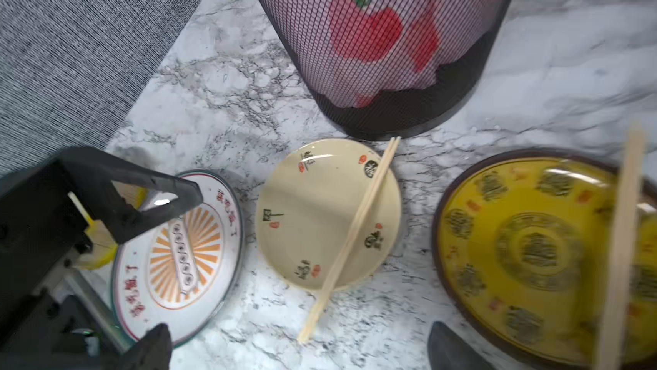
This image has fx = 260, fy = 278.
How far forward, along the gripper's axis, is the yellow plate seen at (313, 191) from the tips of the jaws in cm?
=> 20.3 centimeters
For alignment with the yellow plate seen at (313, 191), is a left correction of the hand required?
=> no
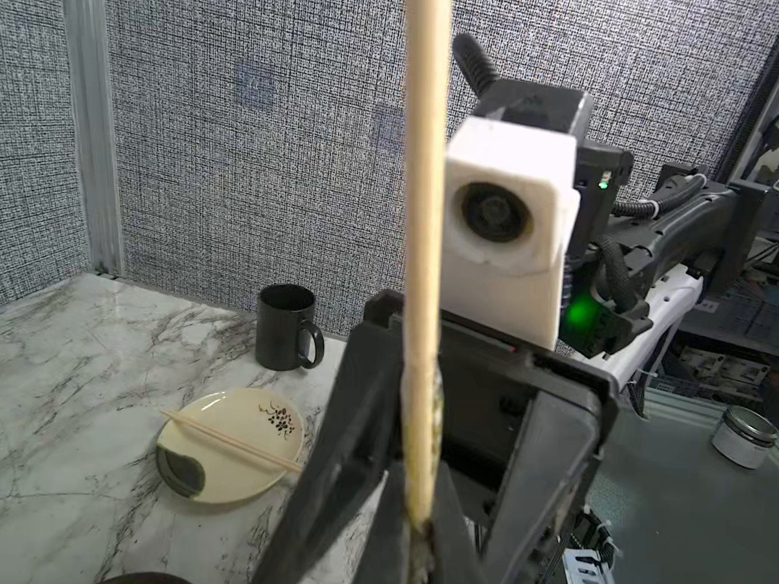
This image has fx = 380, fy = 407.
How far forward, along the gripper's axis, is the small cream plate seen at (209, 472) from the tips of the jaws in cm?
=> 19.7 centimeters
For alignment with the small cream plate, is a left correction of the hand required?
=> yes
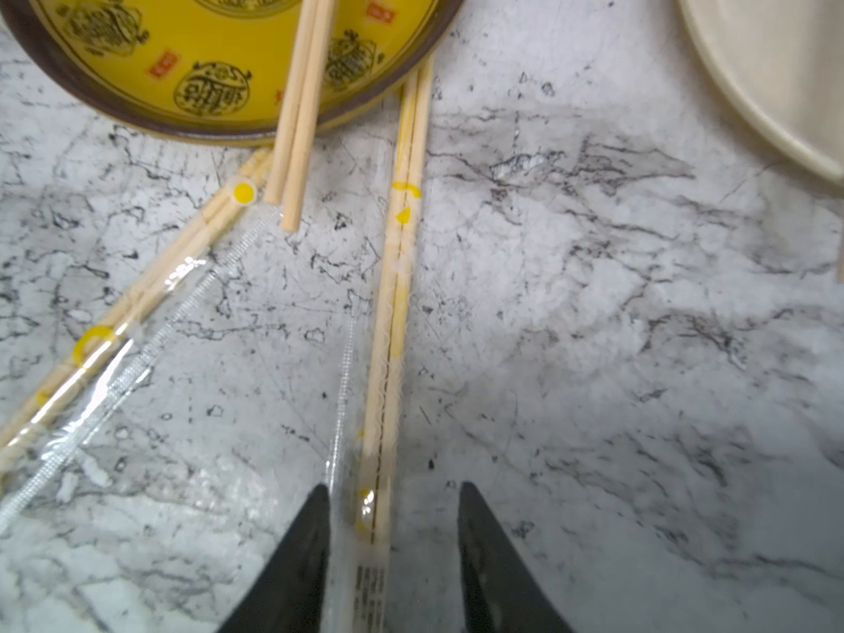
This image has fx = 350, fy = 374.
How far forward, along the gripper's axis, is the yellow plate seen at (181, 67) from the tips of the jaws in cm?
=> 7.5 centimeters
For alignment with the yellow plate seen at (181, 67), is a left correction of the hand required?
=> yes
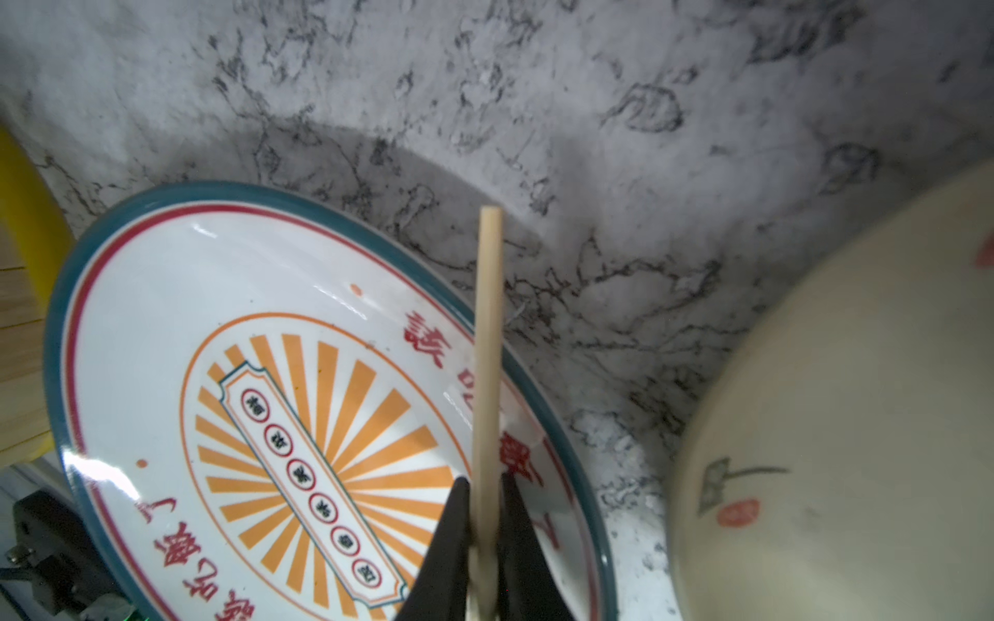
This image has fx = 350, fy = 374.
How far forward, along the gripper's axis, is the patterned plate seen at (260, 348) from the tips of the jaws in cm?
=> 3.0 centimeters
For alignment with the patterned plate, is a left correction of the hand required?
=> yes
